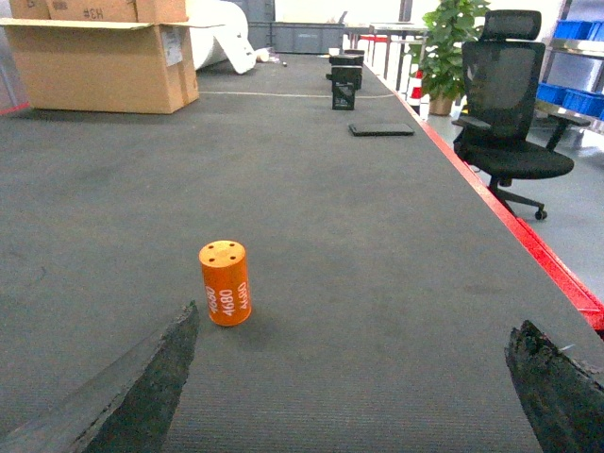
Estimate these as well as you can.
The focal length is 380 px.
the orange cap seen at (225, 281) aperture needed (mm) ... 43
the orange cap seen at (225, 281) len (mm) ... 90
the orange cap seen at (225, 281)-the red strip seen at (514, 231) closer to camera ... orange cap
